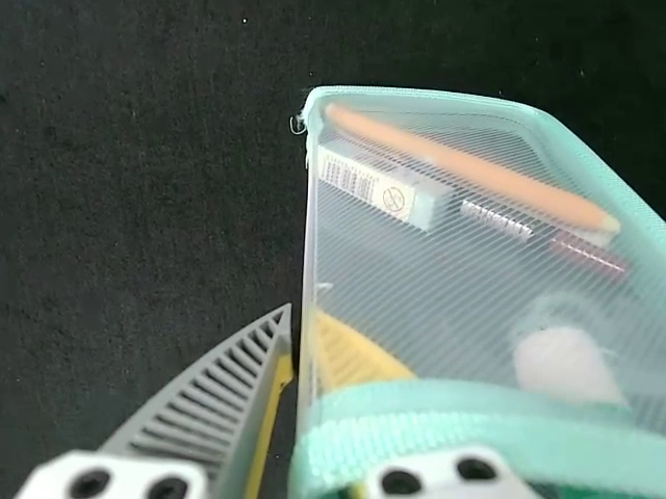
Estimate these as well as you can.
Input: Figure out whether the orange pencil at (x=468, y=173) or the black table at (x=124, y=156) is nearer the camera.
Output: orange pencil
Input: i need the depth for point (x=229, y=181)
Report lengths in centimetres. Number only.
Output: 24.0
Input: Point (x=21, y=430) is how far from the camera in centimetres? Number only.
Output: 27.5
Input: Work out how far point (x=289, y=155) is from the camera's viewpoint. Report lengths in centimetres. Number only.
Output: 23.6
